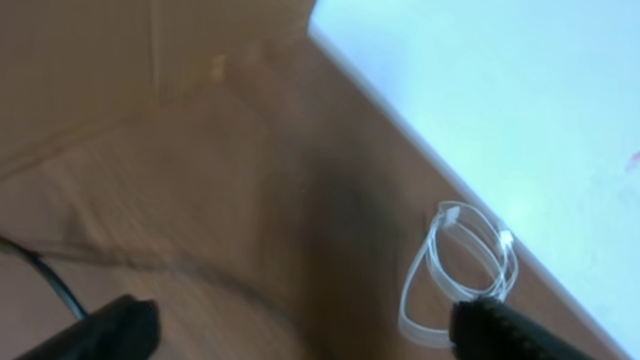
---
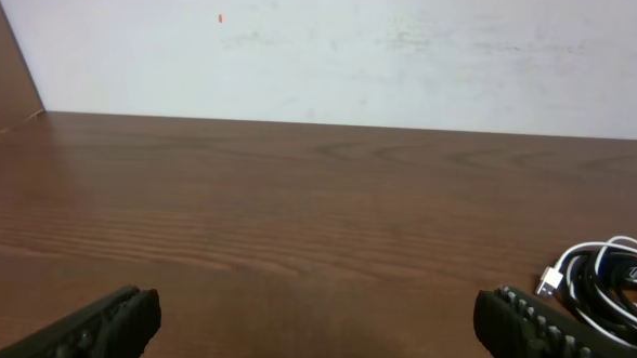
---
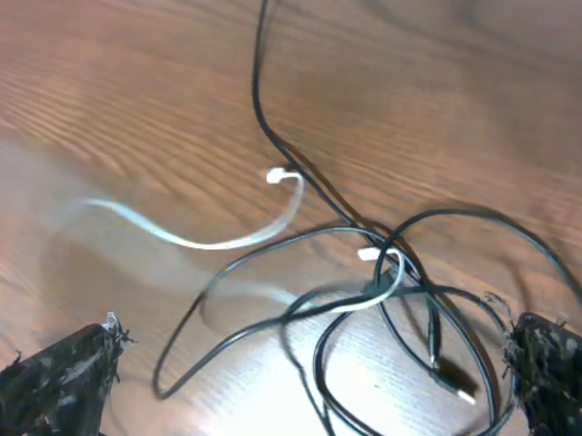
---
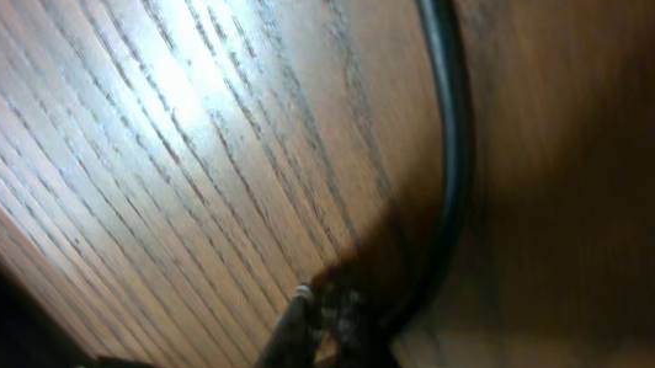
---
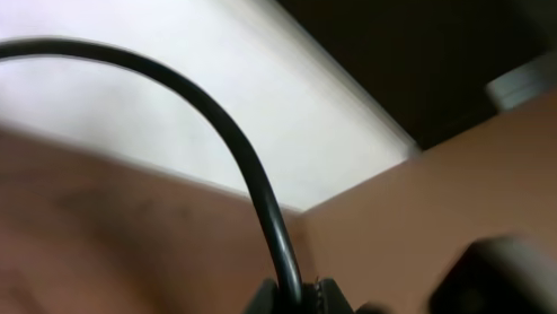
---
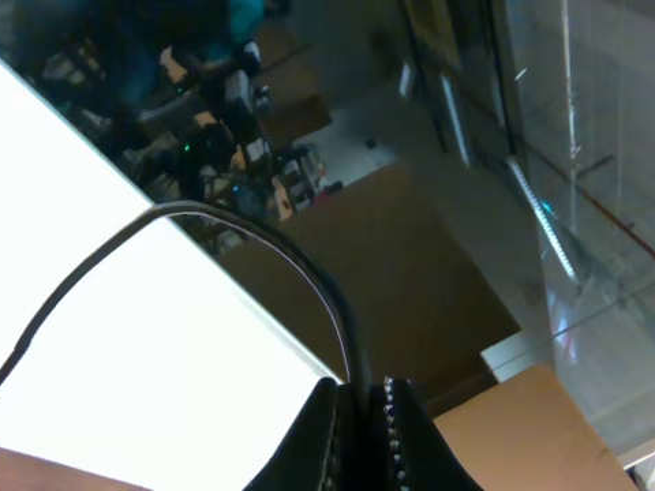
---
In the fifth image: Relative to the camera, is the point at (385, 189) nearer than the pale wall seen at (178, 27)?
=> nope
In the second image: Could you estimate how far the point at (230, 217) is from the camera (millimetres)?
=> The point at (230, 217) sits 387 mm from the camera.
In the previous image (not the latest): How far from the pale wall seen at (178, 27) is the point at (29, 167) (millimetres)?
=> Measured point to point, the point at (29, 167) and the pale wall seen at (178, 27) are 299 mm apart.
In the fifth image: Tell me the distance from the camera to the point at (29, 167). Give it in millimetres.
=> The range from the camera to the point at (29, 167) is 537 mm.
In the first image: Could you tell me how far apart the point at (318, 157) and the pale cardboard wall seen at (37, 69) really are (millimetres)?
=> distance from the point at (318, 157) to the pale cardboard wall seen at (37, 69) is roughly 276 mm
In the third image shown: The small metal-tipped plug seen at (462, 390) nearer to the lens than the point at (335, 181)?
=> yep
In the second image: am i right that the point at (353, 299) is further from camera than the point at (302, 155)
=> nope
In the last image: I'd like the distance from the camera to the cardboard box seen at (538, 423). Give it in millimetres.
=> The camera sees the cardboard box seen at (538, 423) at a depth of 877 mm.
